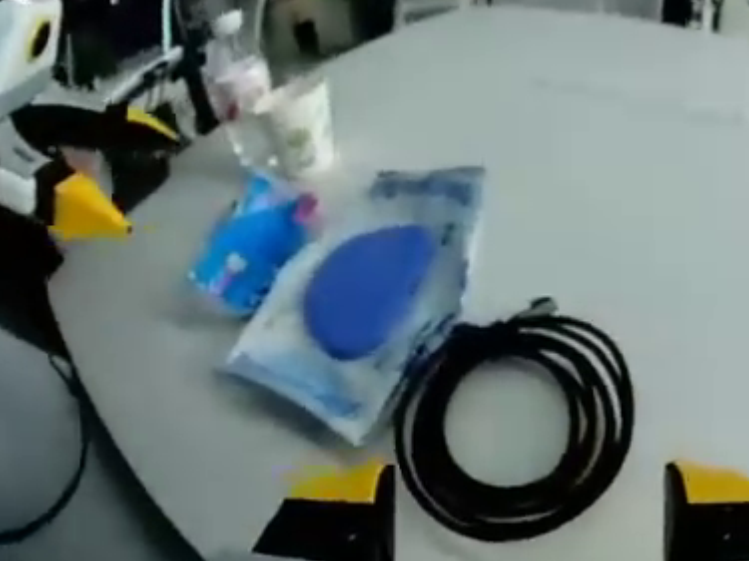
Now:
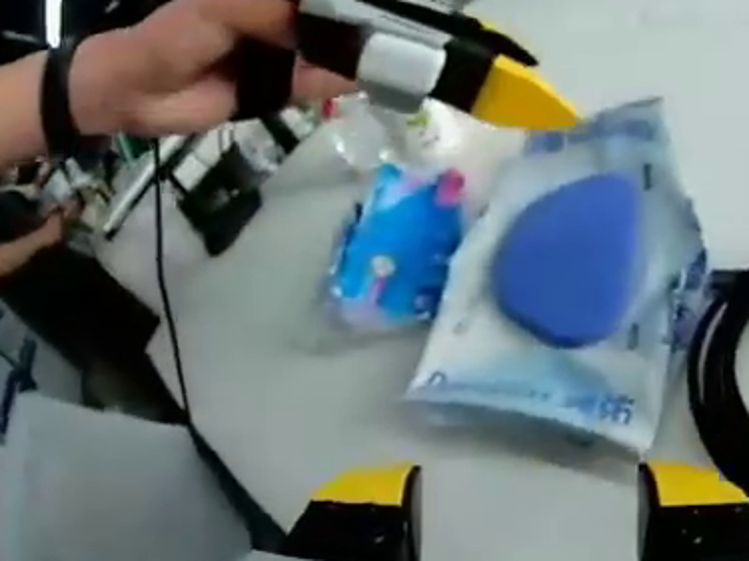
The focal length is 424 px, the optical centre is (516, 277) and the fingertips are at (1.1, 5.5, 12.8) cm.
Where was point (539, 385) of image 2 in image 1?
[307, 380]
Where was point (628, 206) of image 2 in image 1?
[418, 257]
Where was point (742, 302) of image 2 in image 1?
[466, 353]
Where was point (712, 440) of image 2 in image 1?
[413, 451]
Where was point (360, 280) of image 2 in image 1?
[214, 270]
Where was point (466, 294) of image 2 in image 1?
[282, 300]
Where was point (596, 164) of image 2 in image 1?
[414, 216]
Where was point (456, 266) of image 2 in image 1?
[281, 276]
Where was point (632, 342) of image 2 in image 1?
[378, 364]
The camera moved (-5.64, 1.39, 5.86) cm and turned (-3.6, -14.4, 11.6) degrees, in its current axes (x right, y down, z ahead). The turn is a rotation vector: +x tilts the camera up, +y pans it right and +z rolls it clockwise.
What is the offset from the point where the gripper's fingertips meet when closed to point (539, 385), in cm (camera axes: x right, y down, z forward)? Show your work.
Match in image 1: (307, 380)
Lens distortion: too large to triangulate
Depth ≈ 16.9 cm
Right of the camera = (x − centre x) × depth ÷ focal length = (539 − 516) × 16.9 ÷ 424 = 0.9 cm
Down from the camera = (y − centre y) × depth ÷ focal length = (385 − 277) × 16.9 ÷ 424 = 4.3 cm
From the fingertips = (right, down, depth) − fingertips = (0.9, 4.3, 16.9) − (1.1, 5.5, 12.8) = (-0.2, -1.2, 4.1) cm
Between the fingers? no
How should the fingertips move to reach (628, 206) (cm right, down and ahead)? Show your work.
Match in image 1: (418, 257)
Lens distortion: small
Without the rotation = (418, 257) rotated by (3.6, 14.4, -11.6) degrees = (521, 240)
Shift in x = 521 − 628 = -107 px
Pixels from centre = 521 − 516 = 5 px
Depth = (focal length × move right − pixels from centre × move ahead) ÷ shift = (424 × (-5.64) − 5 × 5.86) ÷ (-107) = (-2391.36 − 29.3) ÷ (-107) = -2420.66 ÷ (-107) = 22.6 cm
Right of the camera ≈ 6.2 cm
Down from the camera ≈ -3.9 cm
From the fingertips = (right, down, depth) − fingertips = (6.2, -3.9, 22.6) − (1.1, 5.5, 12.8) = (5.1, -9.4, 9.8) cm
Between the fingers? no
